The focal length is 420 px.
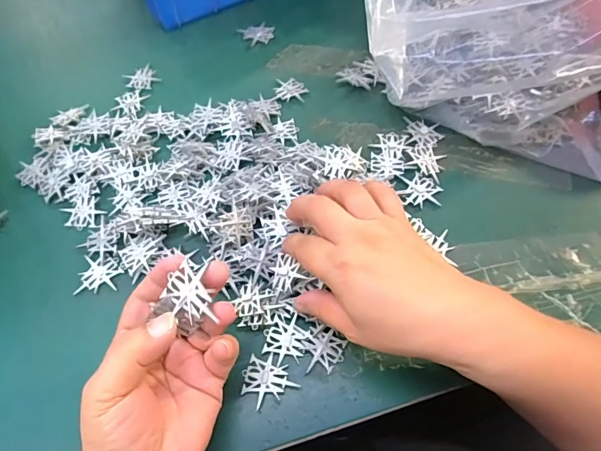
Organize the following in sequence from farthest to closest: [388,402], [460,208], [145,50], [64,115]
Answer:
[145,50] → [64,115] → [460,208] → [388,402]

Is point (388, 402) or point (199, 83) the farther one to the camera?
point (199, 83)

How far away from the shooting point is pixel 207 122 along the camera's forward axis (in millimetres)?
391

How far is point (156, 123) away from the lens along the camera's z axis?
15.70 inches

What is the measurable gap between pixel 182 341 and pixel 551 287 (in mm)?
273

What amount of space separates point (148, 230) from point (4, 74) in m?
0.28

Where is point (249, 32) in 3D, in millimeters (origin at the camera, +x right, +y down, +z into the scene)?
(-59, -216, 466)

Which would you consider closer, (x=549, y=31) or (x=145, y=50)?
(x=549, y=31)

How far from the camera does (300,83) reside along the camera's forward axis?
427mm

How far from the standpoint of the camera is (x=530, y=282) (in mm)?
330

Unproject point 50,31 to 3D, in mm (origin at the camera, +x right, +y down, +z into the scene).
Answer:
(-307, -238, 490)

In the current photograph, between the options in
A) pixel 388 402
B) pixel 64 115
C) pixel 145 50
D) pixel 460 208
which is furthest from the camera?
pixel 145 50

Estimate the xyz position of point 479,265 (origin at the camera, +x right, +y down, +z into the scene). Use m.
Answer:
(0.137, 0.031, 0.335)

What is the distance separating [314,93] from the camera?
0.42 meters

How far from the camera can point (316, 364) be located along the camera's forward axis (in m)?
0.30

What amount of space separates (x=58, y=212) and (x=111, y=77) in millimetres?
172

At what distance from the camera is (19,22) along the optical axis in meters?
0.50

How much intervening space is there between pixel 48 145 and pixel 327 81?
284mm

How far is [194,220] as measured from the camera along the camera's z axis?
1.112 ft

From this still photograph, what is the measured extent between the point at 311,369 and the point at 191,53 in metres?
0.36

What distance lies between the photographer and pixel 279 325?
0.999 feet

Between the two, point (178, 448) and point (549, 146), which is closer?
point (178, 448)

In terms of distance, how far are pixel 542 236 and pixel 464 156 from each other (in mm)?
92
